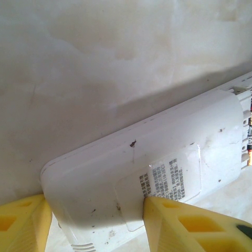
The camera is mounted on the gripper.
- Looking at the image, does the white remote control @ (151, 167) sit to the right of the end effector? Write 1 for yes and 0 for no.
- 1
